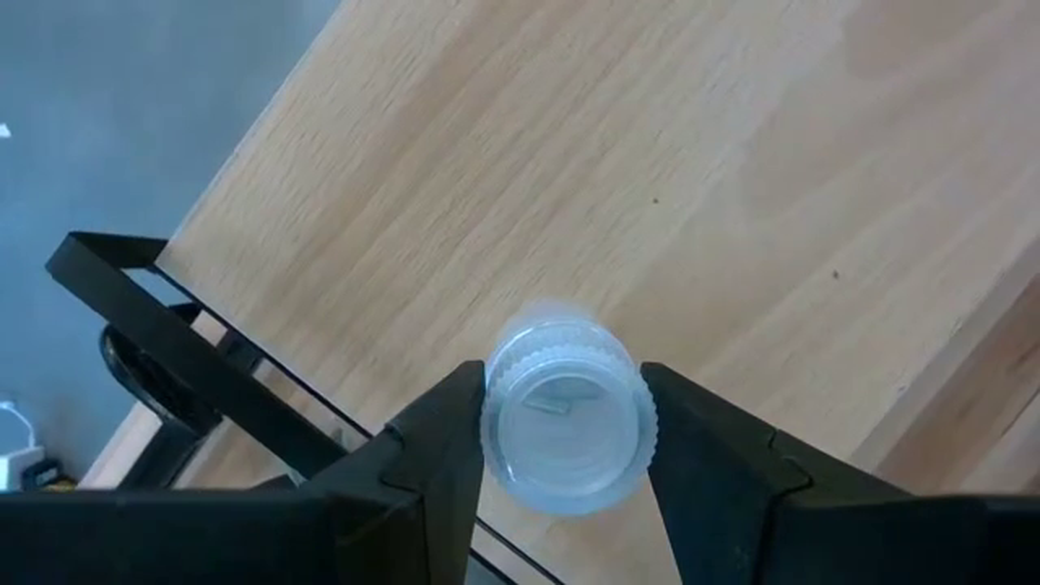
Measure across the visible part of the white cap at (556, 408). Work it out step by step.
Physical span: about 3.0 cm
Opposite edges: (485, 401), (656, 419)
Span in the image = sqrt((656 - 485)^2 + (419 - 401)^2) = 172 px
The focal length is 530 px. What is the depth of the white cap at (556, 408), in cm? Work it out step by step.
Depth = focal length * physical span / span in the image = 530 * 3.0 / 172 = 9.2 cm
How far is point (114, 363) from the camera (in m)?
0.268
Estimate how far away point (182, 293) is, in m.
0.154
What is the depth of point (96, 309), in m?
0.121
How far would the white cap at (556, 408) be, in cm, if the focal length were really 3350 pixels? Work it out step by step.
Depth = focal length * physical span / span in the image = 3350 * 3.0 / 172 = 58.4 cm
